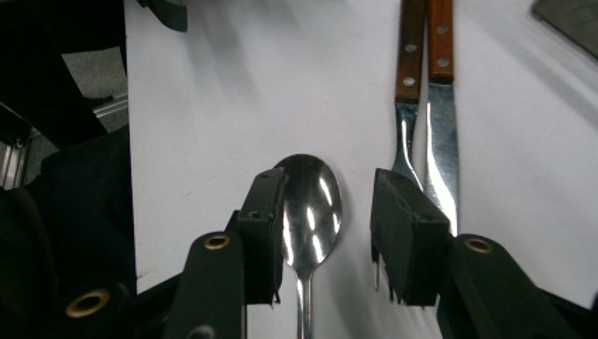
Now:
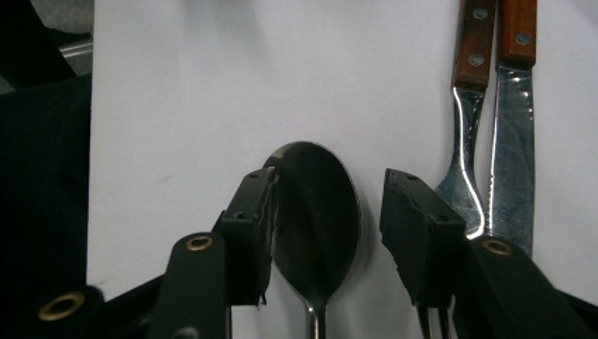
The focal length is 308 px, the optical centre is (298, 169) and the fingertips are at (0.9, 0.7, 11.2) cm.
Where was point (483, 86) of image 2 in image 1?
[416, 100]
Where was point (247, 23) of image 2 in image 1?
[240, 72]
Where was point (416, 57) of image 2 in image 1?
[368, 85]
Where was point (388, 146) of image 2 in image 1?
[351, 152]
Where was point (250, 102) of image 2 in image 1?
[246, 132]
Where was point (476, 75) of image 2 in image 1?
[409, 92]
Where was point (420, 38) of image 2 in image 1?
[370, 71]
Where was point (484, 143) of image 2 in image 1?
[420, 141]
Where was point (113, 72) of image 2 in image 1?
[144, 122]
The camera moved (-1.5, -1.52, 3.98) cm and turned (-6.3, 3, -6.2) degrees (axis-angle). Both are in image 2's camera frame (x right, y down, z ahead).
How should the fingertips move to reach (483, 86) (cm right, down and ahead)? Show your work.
Same point in image 1: (416, 100)
Lens distortion: small
With the camera's turn undone = (416, 100) rotated by (6.3, -3, 6.2) degrees = (410, 78)
Parallax in x = 410 - 483 = -73 px
Pixels from centre = 410 - 298 = 112 px
Depth = (focal length × move right - pixels from centre × move ahead) / parallax = (308 × (-1.5) - 112 × 3.98) / (-73) = (-462 - 445.76) / (-73) = -907.76 / (-73) = 12.4 cm
Right of the camera = (x - centre x) × depth / focal length = (483 - 298) × 12.4 / 308 = 7.4 cm
Down from the camera = (y - centre y) × depth / focal length = (86 - 169) × 12.4 / 308 = -3.3 cm
From the fingertips = (right, down, depth) - fingertips = (7.4, -3.3, 12.4) - (0.9, 0.7, 11.2) = (6.5, -4.0, 1.2) cm
Between the fingers? no
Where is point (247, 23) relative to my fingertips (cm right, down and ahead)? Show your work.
Same point in image 1: (240, 72)
Lens distortion: small
With the camera's turn undone = (240, 72) rotated by (6.3, -3, 6.2) degrees = (234, 25)
Parallax in x = 234 - 247 = -13 px
Pixels from centre = 234 - 298 = -64 px
Depth = (focal length × move right - pixels from centre × move ahead) / parallax = (308 × (-1.5) - (-64) × 3.98) / (-13) = (-462 - (-254.72)) / (-13) = -207.28 / (-13) = 15.9 cm
Right of the camera = (x - centre x) × depth / focal length = (247 - 298) × 15.9 / 308 = -2.6 cm
Down from the camera = (y - centre y) × depth / focal length = (23 - 169) × 15.9 / 308 = -7.5 cm
From the fingertips = (right, down, depth) - fingertips = (-2.6, -7.5, 15.9) - (0.9, 0.7, 11.2) = (-3.5, -8.2, 4.7) cm
Between the fingers? no
